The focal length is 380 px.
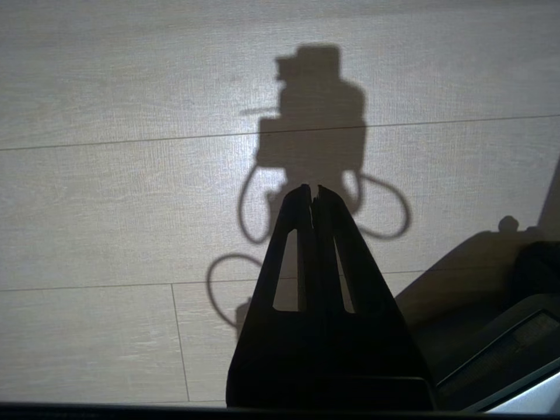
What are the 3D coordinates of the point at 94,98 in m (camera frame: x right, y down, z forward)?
(-0.229, -0.139, 0.471)

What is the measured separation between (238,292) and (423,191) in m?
0.282

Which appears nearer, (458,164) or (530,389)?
(530,389)

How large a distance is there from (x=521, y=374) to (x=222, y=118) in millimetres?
397

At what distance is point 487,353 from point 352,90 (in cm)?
31.6

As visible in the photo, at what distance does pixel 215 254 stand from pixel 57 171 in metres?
0.232

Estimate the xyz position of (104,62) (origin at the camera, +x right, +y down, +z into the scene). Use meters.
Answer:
(-0.213, -0.179, 0.461)

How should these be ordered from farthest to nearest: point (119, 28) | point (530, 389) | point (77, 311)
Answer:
point (77, 311) > point (119, 28) > point (530, 389)

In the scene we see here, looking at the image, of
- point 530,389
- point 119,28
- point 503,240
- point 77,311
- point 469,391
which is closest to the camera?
point 530,389

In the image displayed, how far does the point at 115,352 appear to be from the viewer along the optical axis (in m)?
0.564

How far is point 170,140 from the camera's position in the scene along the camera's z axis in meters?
0.482

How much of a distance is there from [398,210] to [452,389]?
23.0 cm

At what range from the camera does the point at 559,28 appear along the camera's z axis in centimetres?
44.2

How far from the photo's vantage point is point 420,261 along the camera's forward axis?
0.514 m

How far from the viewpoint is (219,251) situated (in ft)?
1.693

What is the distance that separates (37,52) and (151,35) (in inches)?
5.62

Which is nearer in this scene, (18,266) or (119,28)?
(119,28)

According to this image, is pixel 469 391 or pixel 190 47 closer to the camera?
pixel 469 391

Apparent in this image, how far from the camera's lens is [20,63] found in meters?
0.464

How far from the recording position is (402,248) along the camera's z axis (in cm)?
51.0

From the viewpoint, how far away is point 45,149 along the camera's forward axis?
48.9 cm

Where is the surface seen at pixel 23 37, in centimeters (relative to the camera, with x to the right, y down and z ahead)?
(-30.8, -20.7, 45.6)

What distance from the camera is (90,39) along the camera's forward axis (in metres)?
0.455
